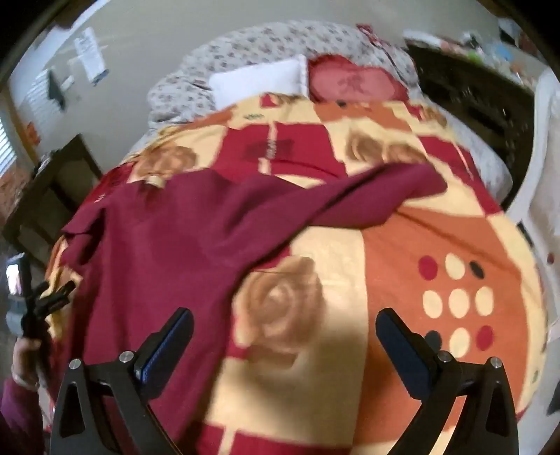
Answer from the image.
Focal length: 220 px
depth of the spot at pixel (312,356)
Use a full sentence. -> Measured from the camera, the spot at pixel (312,356) is 0.169 m away.
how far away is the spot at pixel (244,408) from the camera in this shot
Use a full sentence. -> From where the picture was taken, the spot at pixel (244,408) is about 0.146 m away.
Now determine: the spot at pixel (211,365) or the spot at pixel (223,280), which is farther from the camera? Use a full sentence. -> Checking the spot at pixel (211,365) against the spot at pixel (223,280), the farther from the camera turns out to be the spot at pixel (223,280).
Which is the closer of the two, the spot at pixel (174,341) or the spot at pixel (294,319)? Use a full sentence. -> The spot at pixel (174,341) and the spot at pixel (294,319) differ in depth, and the closer of them is the spot at pixel (174,341).
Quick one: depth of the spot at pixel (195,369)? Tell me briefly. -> The depth of the spot at pixel (195,369) is 0.157 m.
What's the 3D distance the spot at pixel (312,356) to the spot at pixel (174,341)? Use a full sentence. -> Measured in 3D, the distance from the spot at pixel (312,356) to the spot at pixel (174,341) is 0.127 m.
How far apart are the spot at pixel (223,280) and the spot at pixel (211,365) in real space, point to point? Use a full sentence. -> The 3D distance between the spot at pixel (223,280) and the spot at pixel (211,365) comes to 0.082 m.
